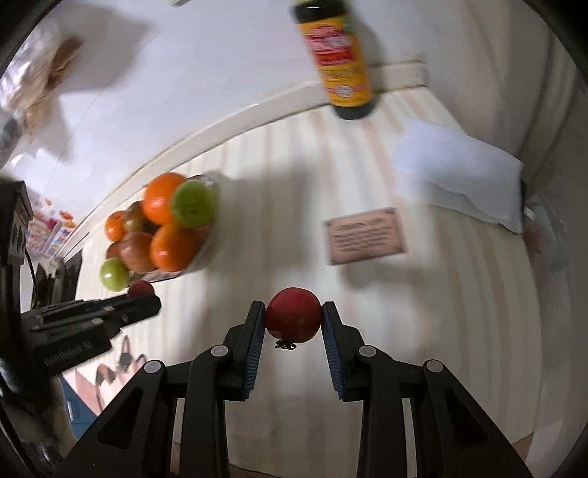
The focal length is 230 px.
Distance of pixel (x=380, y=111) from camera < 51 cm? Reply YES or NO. YES
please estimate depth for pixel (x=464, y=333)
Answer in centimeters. 14.2 cm
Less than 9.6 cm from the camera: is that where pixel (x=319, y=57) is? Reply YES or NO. NO
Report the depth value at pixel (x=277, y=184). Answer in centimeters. 26.7 cm
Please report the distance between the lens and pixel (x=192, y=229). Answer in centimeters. 23.7 cm
